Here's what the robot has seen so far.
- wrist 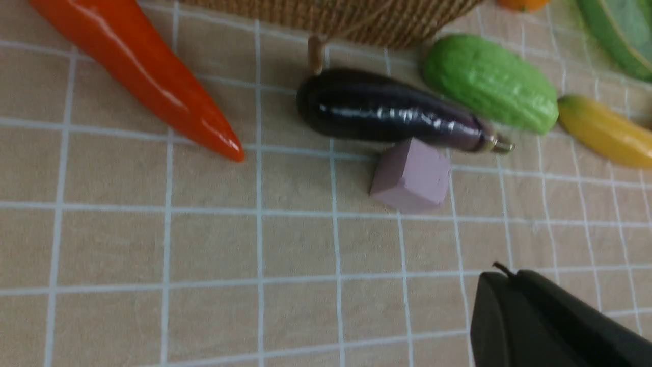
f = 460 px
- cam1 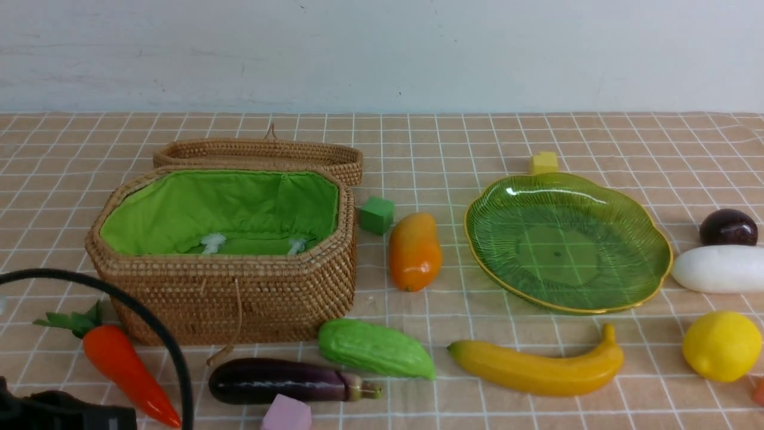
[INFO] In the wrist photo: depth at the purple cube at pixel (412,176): 27 cm
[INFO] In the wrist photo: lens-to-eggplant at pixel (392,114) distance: 27 cm
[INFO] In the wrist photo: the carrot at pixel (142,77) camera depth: 23 cm
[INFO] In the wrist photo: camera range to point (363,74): 27 cm
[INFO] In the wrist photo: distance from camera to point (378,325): 29 cm
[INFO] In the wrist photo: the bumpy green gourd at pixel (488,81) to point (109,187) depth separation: 9 cm
